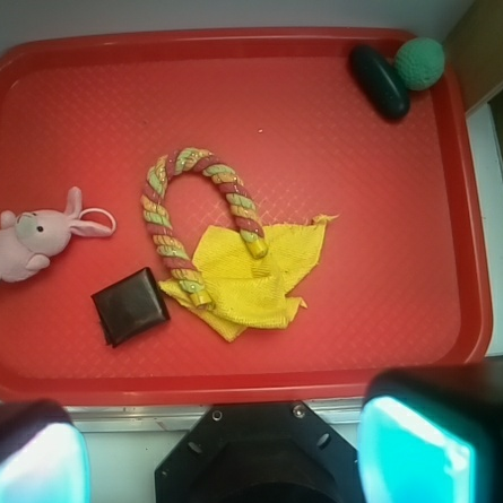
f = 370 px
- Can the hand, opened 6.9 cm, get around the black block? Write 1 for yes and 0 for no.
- 1
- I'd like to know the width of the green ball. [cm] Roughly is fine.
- About 4 cm
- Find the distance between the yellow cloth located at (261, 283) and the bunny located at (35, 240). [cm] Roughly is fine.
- About 17 cm
